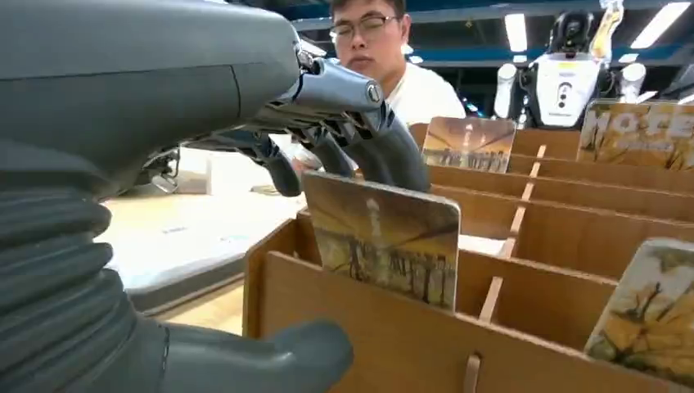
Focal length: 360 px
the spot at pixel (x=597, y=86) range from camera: 1.7 m
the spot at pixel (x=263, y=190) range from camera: 0.7 m
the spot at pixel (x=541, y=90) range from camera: 1.8 m
